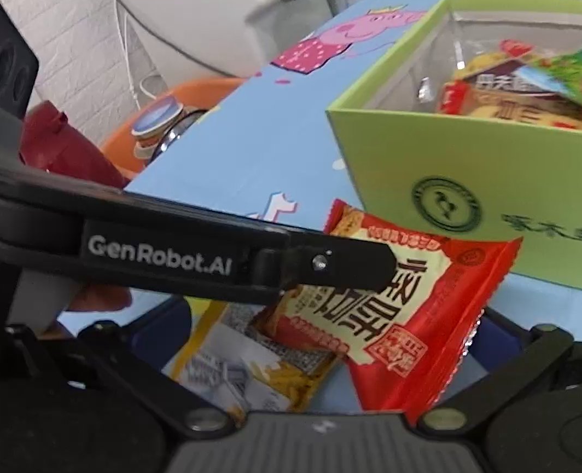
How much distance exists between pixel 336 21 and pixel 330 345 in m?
0.550

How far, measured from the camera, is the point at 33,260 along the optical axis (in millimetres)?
74

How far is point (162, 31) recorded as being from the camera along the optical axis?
76.2cm

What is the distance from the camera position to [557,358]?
2.79 inches

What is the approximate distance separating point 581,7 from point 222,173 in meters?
0.315

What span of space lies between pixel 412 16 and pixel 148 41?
2.081 feet

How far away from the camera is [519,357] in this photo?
73mm

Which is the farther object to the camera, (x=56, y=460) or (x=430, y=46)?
(x=430, y=46)

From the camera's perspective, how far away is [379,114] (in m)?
0.161

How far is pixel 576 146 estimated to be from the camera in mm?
111

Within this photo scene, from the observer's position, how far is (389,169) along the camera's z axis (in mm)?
184

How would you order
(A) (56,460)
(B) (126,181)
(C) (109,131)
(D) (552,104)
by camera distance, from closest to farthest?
(A) (56,460), (D) (552,104), (B) (126,181), (C) (109,131)

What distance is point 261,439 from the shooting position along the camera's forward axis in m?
0.053

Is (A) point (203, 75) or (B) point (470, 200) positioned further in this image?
(A) point (203, 75)

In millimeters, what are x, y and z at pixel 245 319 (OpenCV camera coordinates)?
(-22, 39, 188)

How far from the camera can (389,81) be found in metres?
0.203

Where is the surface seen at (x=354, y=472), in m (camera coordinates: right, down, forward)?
(0.008, 0.031, 0.047)

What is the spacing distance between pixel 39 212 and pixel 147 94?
0.962m

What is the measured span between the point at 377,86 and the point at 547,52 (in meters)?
0.098

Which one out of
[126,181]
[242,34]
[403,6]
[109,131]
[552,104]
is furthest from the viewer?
[109,131]

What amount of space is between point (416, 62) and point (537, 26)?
0.312 ft

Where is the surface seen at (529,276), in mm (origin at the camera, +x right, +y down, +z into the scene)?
(117, 22, 177)

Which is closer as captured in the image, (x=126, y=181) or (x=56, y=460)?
(x=56, y=460)
